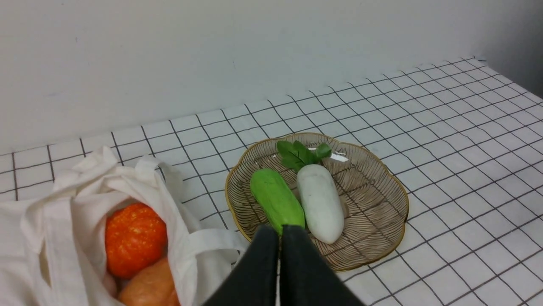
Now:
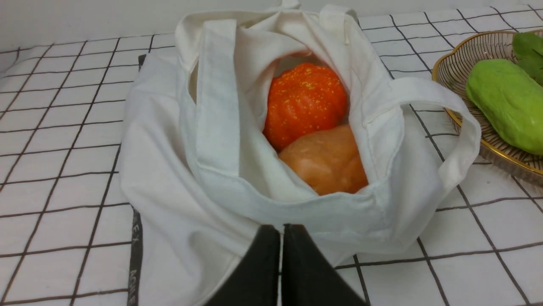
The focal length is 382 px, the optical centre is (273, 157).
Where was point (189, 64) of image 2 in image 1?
[36, 248]
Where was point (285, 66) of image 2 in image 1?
[115, 210]
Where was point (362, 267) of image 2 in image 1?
out of view
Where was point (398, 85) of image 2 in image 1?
[193, 238]
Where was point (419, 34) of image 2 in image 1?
[219, 133]
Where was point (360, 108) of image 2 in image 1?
[173, 253]
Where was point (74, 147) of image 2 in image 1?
out of view
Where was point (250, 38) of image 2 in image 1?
[83, 204]
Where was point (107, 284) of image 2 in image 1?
out of view
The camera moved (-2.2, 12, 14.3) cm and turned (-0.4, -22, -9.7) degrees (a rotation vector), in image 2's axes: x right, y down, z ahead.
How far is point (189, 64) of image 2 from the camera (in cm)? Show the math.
In image 1: (36, 248)
Lens distortion: small
Corrected for the turn = (36, 248) rotated by (0.4, 22, 9.7) degrees = (197, 208)
Shift in y = 208 − 64 = 144 px
Pixels from centre = 208 − 157 = 51 px
Depth = (focal length × move down − pixels from centre × move ahead) / shift = (382 × 12 − 51 × 14.3) / 144 = (4584 − 729.3) / 144 = 3854.7 / 144 = 26.8 cm
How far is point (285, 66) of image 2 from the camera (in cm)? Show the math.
In image 1: (115, 210)
Lens distortion: small
Corrected for the turn = (115, 210) rotated by (0.4, 22, 9.7) degrees = (264, 190)
Shift in y = 190 − 66 = 124 px
Pixels from centre = 190 − 157 = 33 px
Depth = (focal length × move down − pixels from centre × move ahead) / shift = (382 × 12 − 33 × 14.3) / 124 = (4584 − 471.9) / 124 = 4112.1 / 124 = 33.2 cm
